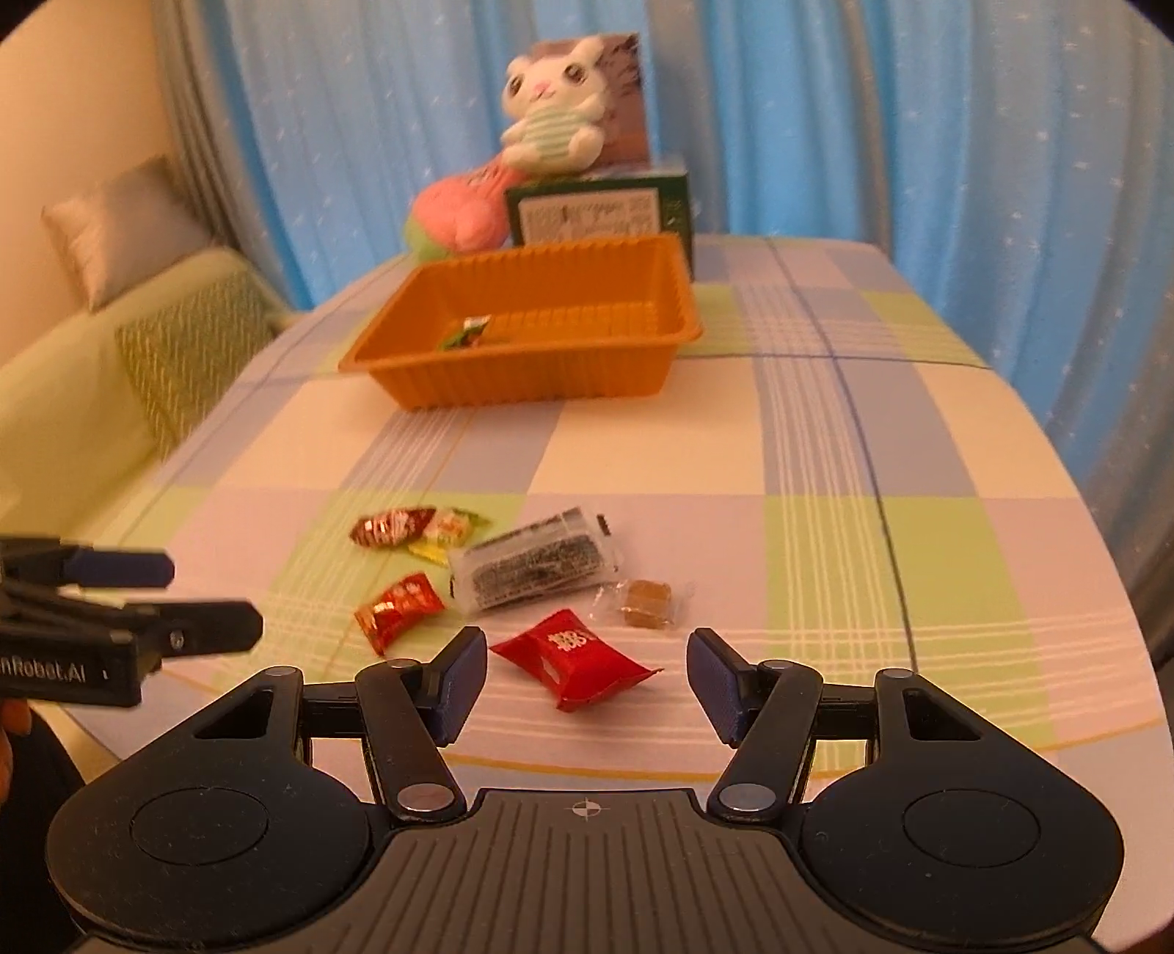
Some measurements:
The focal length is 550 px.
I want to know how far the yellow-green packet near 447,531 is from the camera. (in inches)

12.2 inches

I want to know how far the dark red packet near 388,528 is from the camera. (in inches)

12.4 inches

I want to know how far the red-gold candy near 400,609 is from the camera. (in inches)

10.4 inches

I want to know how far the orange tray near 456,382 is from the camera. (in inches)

15.8 inches

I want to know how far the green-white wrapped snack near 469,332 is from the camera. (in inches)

18.5 inches

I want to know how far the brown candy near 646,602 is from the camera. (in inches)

10.1 inches

